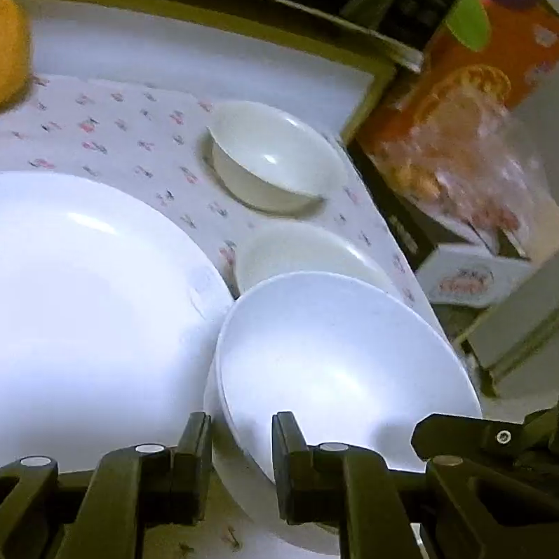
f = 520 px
In reality, the deep white bowl @ (273, 162) is 3.8in wide.
The segment joining the large white plate @ (32, 313) and the deep white bowl @ (273, 162) has a length of 9.2in.
Seen from the camera, of the large white plate @ (32, 313) and the deep white bowl @ (273, 162) the further one is the deep white bowl.
